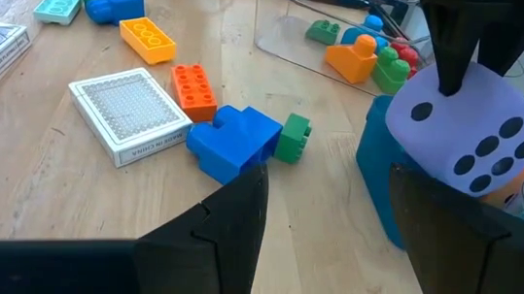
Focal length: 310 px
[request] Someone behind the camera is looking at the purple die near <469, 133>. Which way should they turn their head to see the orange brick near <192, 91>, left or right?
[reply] left
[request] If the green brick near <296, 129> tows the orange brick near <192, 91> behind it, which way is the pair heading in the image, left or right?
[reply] right
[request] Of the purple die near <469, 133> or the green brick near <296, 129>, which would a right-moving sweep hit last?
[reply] the purple die
